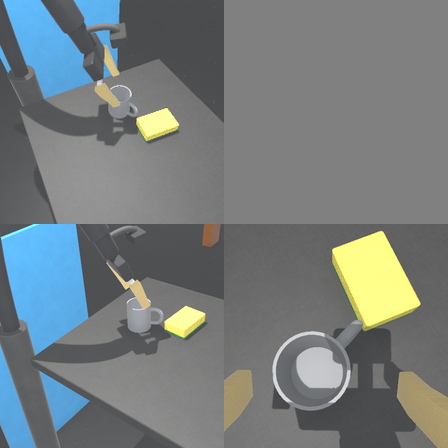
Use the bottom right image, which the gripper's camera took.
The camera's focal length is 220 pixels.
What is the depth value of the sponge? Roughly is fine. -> approx. 244 millimetres
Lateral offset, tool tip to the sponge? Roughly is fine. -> right by 55 millimetres
